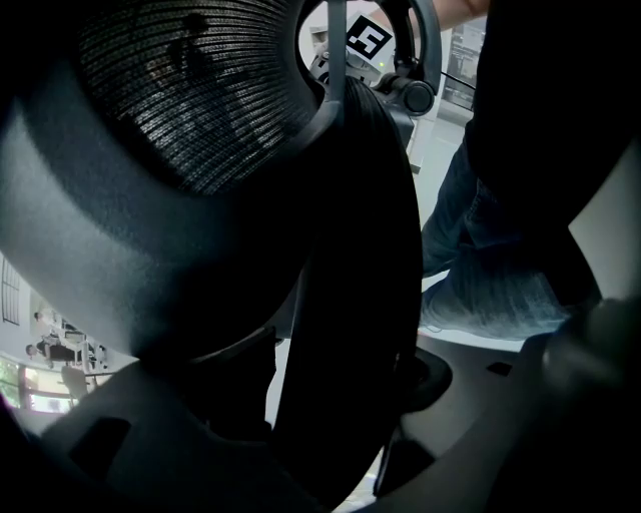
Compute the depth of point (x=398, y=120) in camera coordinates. about 0.214 meters
